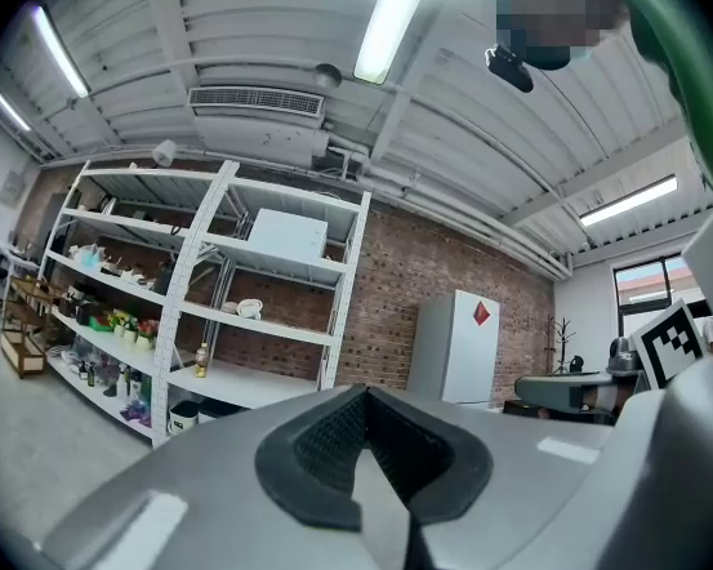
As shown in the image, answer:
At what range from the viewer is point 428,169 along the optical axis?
72.86 inches

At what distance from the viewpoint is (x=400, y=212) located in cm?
206.9

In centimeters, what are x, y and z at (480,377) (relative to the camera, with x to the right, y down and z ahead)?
(94.6, 70.2, 124.4)

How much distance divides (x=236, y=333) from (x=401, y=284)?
1576 millimetres

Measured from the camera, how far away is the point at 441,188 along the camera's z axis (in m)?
2.05

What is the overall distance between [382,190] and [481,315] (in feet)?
4.70

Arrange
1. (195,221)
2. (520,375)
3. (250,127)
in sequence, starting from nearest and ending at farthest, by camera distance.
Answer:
(195,221) → (250,127) → (520,375)

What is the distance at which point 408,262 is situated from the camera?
6.447 ft

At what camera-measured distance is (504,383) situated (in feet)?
6.55

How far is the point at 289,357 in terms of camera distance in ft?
5.04

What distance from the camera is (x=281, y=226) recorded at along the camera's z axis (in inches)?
43.84

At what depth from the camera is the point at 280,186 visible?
1116mm

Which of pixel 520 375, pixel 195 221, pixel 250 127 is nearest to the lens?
pixel 195 221

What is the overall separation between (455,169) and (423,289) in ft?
4.35

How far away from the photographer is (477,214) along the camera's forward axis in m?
1.80

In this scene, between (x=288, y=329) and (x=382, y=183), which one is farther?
(x=382, y=183)

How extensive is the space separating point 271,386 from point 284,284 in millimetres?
839

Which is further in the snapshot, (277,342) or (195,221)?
(277,342)

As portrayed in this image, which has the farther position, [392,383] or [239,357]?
[392,383]

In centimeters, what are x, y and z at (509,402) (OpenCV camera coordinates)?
(187.4, 143.4, 176.2)

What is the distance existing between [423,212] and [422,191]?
426 mm

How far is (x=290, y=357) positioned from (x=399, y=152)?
219.1cm

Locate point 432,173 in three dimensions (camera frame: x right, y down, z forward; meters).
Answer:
(0.815, -1.220, 1.878)
